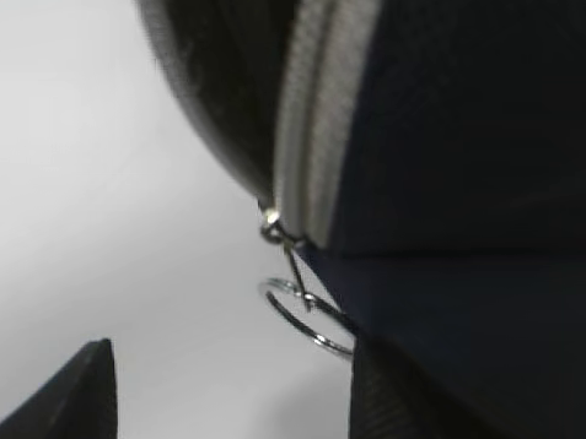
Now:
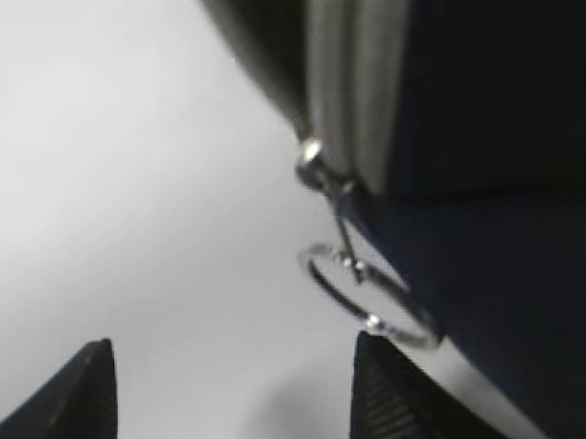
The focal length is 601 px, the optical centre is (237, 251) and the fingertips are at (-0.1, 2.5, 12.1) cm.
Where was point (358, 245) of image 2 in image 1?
[307, 282]
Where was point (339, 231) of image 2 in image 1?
[293, 271]
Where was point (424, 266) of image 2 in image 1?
[364, 301]
